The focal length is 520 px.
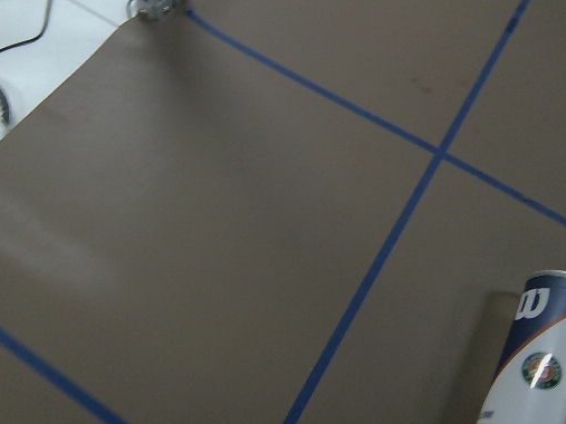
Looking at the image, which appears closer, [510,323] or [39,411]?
[39,411]

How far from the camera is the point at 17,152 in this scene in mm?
530

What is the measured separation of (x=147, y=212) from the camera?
519 mm

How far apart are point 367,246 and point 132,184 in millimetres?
250

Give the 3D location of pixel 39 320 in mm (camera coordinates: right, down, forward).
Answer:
(-219, 98, 463)

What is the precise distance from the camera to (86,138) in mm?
546

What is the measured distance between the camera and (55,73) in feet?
2.302

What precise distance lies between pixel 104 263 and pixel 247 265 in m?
0.137

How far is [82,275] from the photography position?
48.5cm

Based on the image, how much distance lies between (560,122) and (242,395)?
48.9cm

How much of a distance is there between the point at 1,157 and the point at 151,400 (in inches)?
11.47

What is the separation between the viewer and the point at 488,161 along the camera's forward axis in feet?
1.951

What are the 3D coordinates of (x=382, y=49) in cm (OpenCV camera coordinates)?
(12.5, -20.4, 64.9)

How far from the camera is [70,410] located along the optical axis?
0.436 m

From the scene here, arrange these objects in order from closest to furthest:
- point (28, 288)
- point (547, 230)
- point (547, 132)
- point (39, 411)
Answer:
point (39, 411)
point (28, 288)
point (547, 230)
point (547, 132)

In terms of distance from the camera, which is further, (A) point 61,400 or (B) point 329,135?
(B) point 329,135

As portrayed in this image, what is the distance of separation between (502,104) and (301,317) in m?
0.366

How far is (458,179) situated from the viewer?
580 millimetres

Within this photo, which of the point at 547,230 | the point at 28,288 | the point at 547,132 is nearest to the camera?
the point at 28,288

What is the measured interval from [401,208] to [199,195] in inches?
8.42

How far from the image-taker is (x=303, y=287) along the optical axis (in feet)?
1.659

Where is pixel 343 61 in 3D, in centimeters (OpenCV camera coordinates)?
(7.4, -18.4, 63.3)
